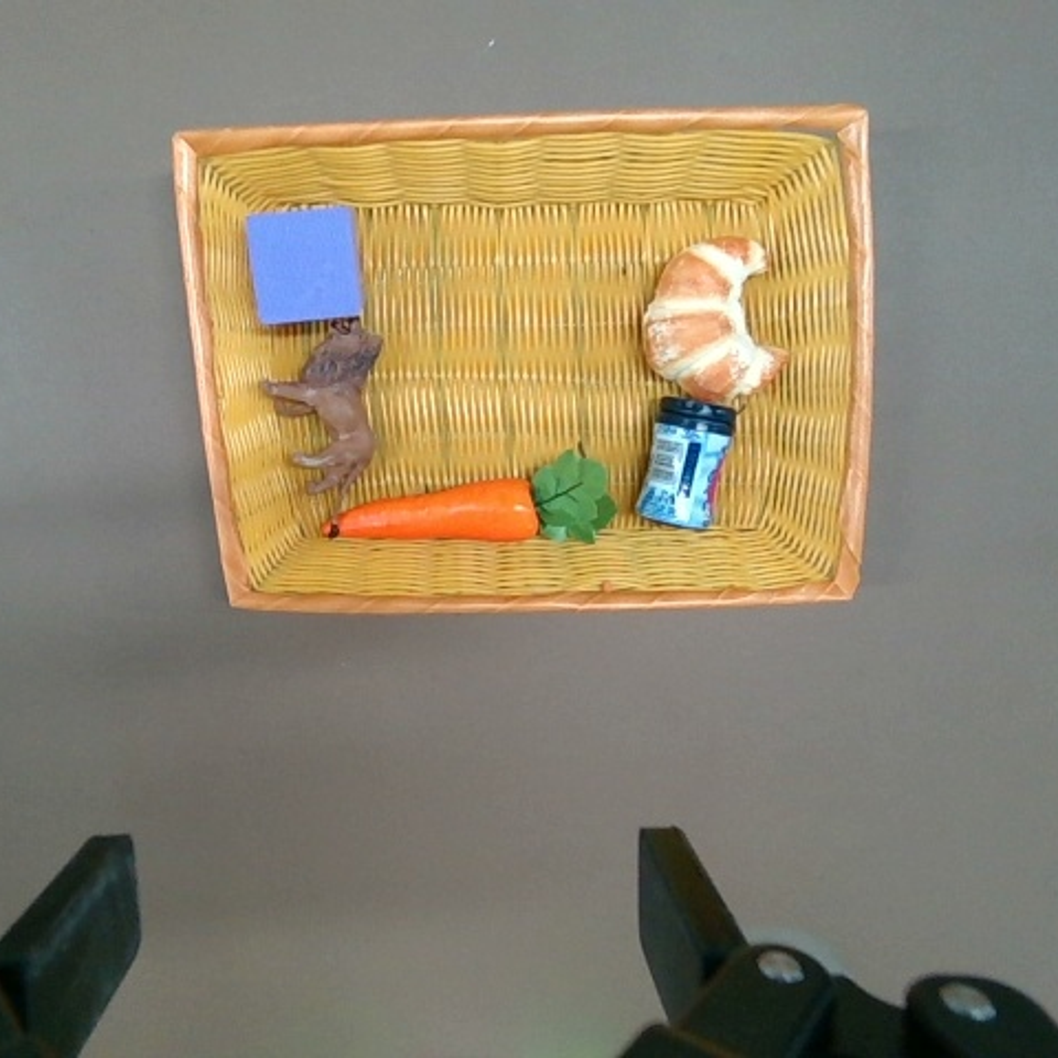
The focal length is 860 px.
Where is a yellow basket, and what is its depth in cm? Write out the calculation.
Pixel: (519, 236)
Endpoints: (198, 374), (872, 351)
Size in pixels = sqrt((872 - 198)**2 + (374 - 351)**2) = 674 px
Actual size ~ 39.2 cm
Distance from the camera = focal length * actual size / size in pixels = 860 * 39.2 / 674 = 50.0 cm
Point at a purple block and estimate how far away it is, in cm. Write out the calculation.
Pixel: (303, 252)
Endpoints: (299, 209), (311, 321)
Size in pixels = sqrt((311 - 299)**2 + (321 - 209)**2) = 113 px
Actual size ~ 6.1 cm
Distance from the camera = focal length * actual size / size in pixels = 860 * 6.1 / 113 = 46.4 cm
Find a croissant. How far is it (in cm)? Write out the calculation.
Pixel: (699, 347)
Endpoints: (693, 246), (728, 405)
Size in pixels = sqrt((728 - 693)**2 + (405 - 246)**2) = 163 px
Actual size ~ 9.8 cm
Distance from the camera = focal length * actual size / size in pixels = 860 * 9.8 / 163 = 51.7 cm
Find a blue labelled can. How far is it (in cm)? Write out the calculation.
Pixel: (686, 457)
Endpoints: (673, 523), (700, 402)
Size in pixels = sqrt((700 - 673)**2 + (523 - 402)**2) = 124 px
Actual size ~ 7.6 cm
Distance from the camera = focal length * actual size / size in pixels = 860 * 7.6 / 124 = 52.7 cm
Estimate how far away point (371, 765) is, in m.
0.62
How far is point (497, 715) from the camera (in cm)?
60.8
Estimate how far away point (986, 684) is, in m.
0.59
